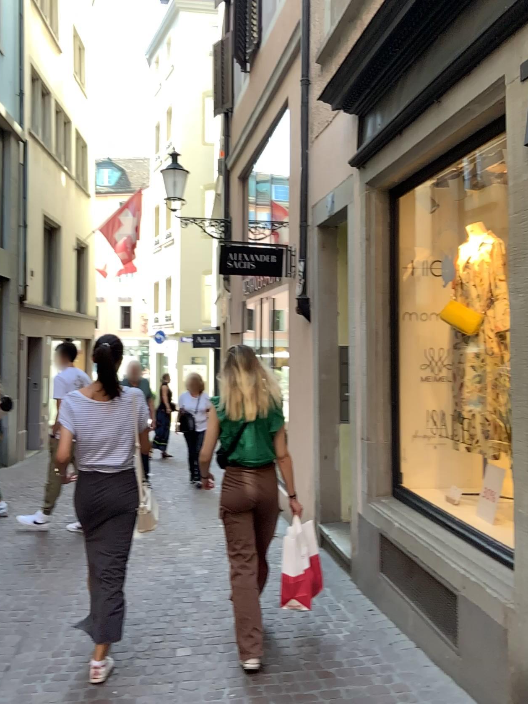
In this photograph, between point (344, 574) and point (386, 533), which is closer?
point (386, 533)

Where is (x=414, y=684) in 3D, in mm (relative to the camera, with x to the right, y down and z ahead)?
(686, 1520, 3102)

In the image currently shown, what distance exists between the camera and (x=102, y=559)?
3.39m

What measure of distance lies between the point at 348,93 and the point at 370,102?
0.16 metres

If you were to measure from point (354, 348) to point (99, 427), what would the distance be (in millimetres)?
1875

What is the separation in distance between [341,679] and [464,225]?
2638 mm

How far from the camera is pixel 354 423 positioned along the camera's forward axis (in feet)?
14.9

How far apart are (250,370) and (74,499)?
1.11 meters

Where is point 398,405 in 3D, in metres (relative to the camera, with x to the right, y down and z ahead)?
(0.92, 0.36, 4.58)

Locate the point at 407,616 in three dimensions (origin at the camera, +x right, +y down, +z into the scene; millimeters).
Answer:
(773, 1417, 3640)

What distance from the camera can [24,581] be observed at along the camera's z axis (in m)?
4.76

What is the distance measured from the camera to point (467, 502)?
160 inches

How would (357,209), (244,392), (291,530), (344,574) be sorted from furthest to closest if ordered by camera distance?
(344,574) → (357,209) → (291,530) → (244,392)

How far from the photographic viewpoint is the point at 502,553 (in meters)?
3.04

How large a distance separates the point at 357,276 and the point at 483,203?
92cm

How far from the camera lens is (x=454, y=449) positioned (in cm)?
415

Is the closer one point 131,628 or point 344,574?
point 131,628

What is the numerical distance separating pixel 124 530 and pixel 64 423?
24.1 inches

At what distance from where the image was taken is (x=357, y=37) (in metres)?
3.66

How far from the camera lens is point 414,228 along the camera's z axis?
14.6 feet

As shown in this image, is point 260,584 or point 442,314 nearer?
point 260,584

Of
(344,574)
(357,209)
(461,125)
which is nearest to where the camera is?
(461,125)

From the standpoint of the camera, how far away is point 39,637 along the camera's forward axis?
12.5ft
